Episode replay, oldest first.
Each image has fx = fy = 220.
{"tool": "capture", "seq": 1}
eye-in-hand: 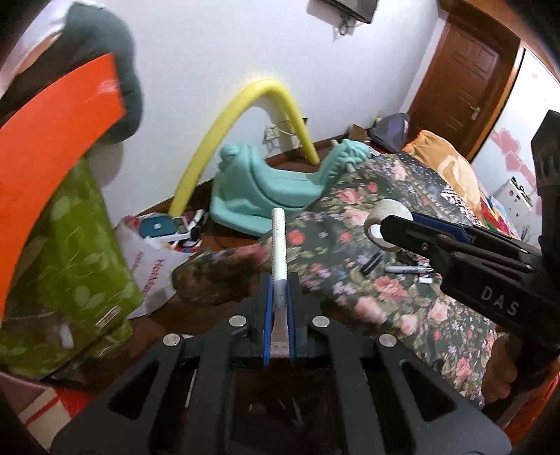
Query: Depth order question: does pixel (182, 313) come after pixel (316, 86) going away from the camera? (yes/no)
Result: no
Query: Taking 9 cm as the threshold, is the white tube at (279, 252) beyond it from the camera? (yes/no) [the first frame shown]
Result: yes
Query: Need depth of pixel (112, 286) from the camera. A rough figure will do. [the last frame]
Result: roughly 25 cm
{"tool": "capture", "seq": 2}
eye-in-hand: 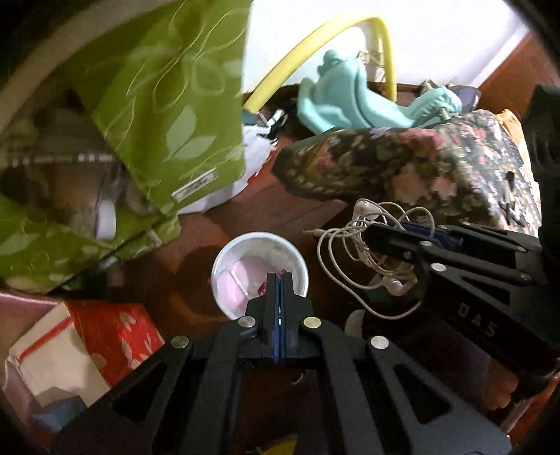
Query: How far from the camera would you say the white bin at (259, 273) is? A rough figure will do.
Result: roughly 55 cm
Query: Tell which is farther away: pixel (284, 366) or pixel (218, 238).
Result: pixel (218, 238)
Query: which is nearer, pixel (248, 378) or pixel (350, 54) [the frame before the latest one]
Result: pixel (248, 378)
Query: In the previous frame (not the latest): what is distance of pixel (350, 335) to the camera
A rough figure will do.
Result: roughly 7 cm
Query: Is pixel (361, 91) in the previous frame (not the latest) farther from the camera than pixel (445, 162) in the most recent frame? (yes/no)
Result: yes
